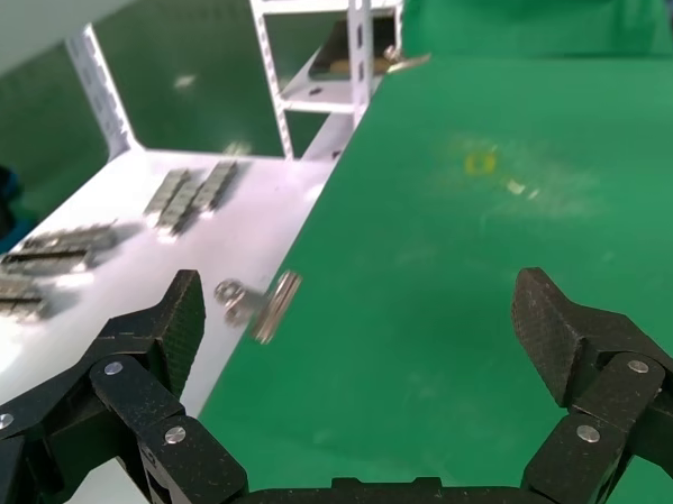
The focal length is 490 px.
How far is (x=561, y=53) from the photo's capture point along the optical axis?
1217 mm

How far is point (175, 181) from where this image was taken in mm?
749

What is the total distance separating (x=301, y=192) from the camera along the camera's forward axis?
72.4cm

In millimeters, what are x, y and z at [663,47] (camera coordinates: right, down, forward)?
(722, -453, 1093)

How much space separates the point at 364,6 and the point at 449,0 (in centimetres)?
71.4

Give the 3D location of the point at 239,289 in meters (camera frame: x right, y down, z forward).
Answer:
(-0.083, 0.032, 0.417)

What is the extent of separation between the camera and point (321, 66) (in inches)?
71.63

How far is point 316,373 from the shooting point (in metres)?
0.358

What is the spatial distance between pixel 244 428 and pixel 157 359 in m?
0.231

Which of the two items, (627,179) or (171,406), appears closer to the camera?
(171,406)

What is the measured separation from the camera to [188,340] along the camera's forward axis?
5.38 inches

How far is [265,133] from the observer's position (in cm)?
222.4

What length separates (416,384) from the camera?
0.345 meters

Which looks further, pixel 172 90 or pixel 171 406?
pixel 172 90

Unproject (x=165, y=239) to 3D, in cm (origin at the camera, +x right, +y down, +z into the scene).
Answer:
(-23.4, -1.7, 66.1)

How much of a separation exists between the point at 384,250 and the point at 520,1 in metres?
1.040

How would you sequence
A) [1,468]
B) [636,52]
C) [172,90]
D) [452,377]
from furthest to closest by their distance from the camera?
[172,90] → [636,52] → [452,377] → [1,468]

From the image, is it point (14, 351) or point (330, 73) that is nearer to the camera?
point (14, 351)

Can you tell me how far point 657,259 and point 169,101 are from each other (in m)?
2.540

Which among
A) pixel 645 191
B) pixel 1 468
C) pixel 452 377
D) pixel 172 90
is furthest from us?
pixel 172 90

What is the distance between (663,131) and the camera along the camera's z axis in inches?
21.50

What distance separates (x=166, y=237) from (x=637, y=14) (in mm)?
1124

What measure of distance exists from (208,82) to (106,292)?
234.3cm
